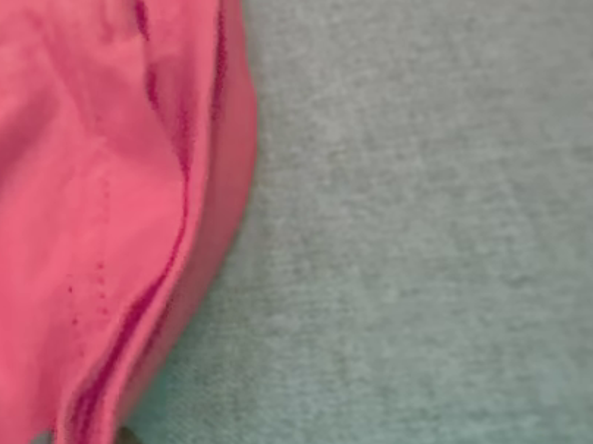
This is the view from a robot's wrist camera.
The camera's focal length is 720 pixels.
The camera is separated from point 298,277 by 11cm.
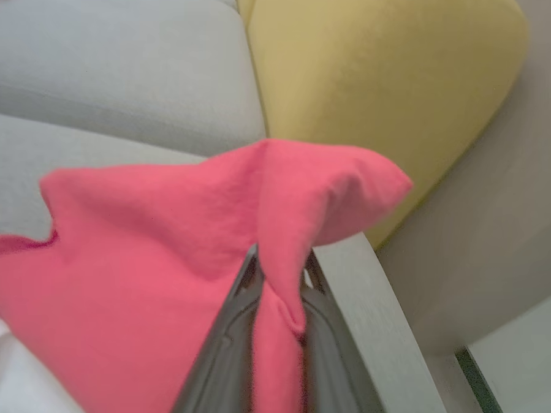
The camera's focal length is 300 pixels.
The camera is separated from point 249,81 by 72cm.
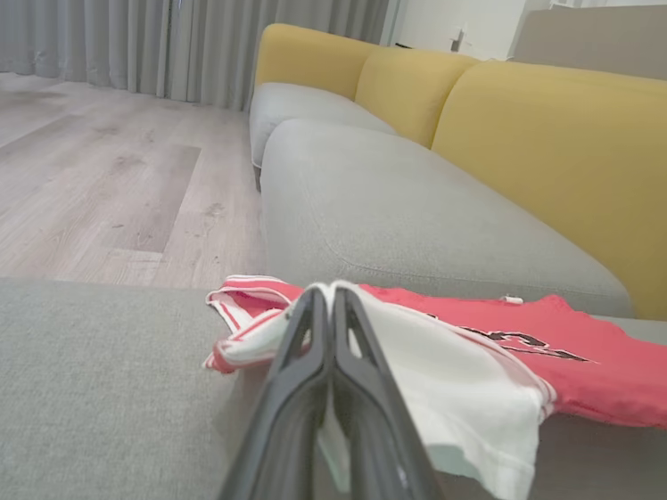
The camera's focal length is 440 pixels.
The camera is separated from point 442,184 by 95cm.
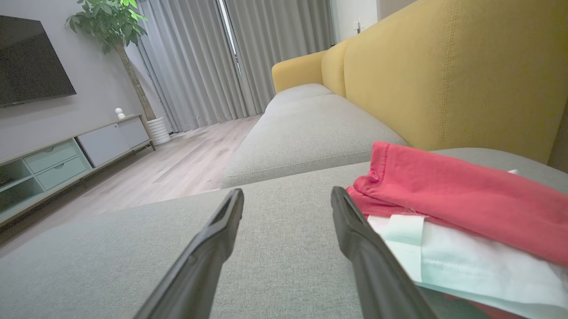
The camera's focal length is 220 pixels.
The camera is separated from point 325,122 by 77cm.
